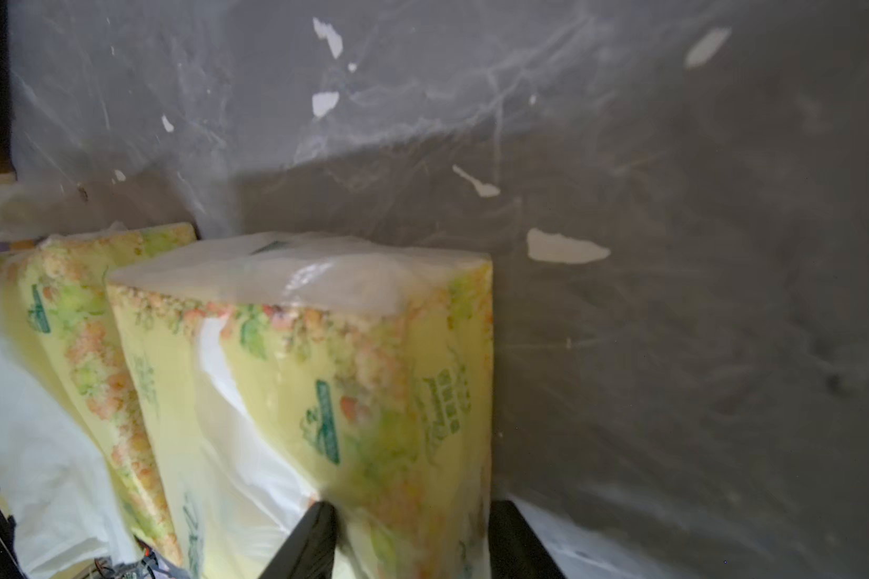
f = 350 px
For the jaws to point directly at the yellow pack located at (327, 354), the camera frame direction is up.
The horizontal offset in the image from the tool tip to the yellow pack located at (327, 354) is 1.5 cm to the left.
